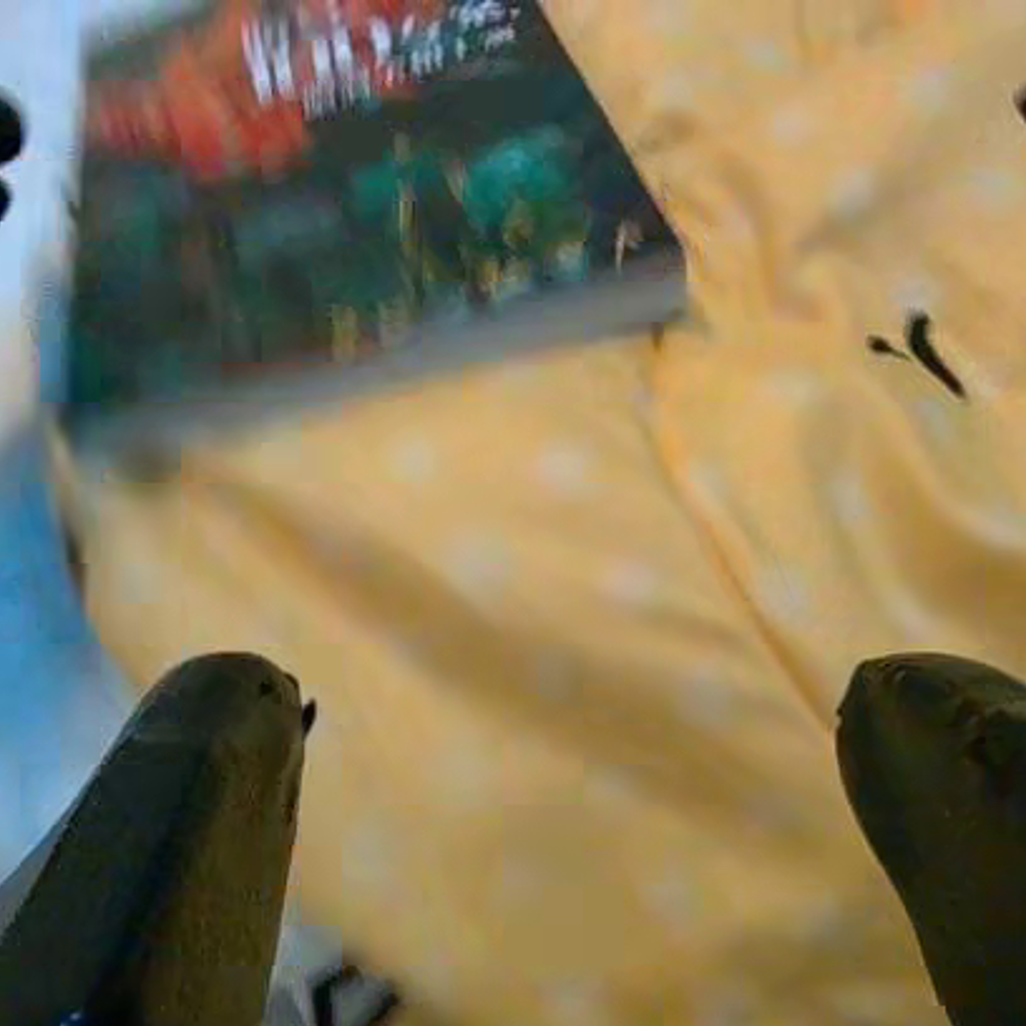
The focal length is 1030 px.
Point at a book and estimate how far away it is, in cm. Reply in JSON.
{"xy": [355, 177], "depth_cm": 26.2}
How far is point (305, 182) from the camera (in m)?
0.266
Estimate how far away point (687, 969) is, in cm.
20.5
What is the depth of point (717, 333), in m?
0.228
